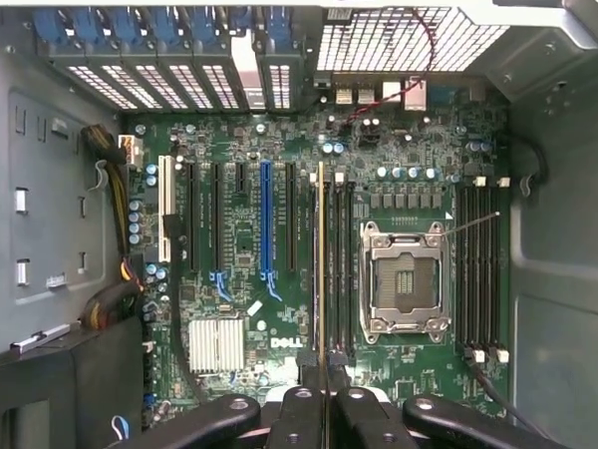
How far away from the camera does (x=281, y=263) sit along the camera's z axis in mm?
330

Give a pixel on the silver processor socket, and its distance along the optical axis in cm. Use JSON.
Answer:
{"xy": [403, 282], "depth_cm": 32.9}

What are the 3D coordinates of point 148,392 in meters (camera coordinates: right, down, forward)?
(-0.127, 0.141, 0.325)

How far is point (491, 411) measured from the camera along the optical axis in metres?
0.332

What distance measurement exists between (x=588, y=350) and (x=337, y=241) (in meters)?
0.186

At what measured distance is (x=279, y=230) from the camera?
13.00 inches

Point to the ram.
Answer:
[321, 258]

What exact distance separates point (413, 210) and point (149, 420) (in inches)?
11.07

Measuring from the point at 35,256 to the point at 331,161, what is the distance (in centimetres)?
22.0

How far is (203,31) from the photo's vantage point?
212 millimetres

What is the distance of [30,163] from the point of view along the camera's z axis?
21.6 cm

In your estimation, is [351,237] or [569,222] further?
[351,237]

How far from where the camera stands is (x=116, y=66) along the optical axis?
0.236 metres

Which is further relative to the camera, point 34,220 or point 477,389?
point 477,389

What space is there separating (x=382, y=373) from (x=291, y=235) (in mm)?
140

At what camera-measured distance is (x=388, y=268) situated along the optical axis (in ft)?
1.078

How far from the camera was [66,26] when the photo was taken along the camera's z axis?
0.213 meters

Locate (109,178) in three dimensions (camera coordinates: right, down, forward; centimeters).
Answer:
(-14.8, -3.6, 30.6)

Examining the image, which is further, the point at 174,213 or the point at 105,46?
the point at 174,213
